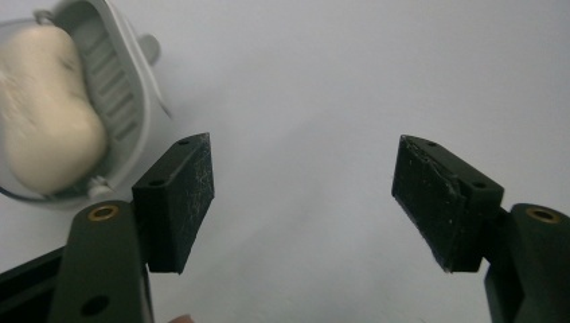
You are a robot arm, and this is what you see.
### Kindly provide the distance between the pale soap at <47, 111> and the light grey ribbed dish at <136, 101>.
Estimated: 1.5 in.

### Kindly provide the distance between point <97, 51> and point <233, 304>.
Estimated: 6.5 in.

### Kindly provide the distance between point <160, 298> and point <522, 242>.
Estimated: 6.4 in.

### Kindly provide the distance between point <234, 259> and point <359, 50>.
Estimated: 7.3 in.

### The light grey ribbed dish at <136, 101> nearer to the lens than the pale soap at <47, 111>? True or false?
False

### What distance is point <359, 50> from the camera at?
I'd estimate 9.3 in.

